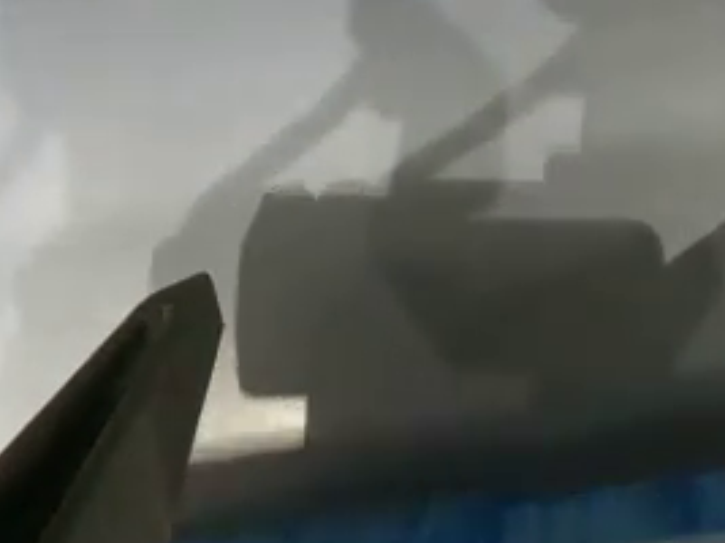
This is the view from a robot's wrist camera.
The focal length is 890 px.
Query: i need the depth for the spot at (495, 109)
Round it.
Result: Estimated at 17 centimetres.
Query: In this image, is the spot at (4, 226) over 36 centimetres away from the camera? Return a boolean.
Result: false
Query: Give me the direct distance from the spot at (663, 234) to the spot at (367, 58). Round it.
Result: About 6 centimetres.
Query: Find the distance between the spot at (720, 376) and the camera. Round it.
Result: That's 16 centimetres.
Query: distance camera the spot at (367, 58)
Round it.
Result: About 17 centimetres from the camera.
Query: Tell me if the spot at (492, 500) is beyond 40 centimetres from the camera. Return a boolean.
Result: false
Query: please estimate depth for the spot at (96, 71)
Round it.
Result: Depth: 18 centimetres.
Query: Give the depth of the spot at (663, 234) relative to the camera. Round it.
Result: Roughly 16 centimetres.
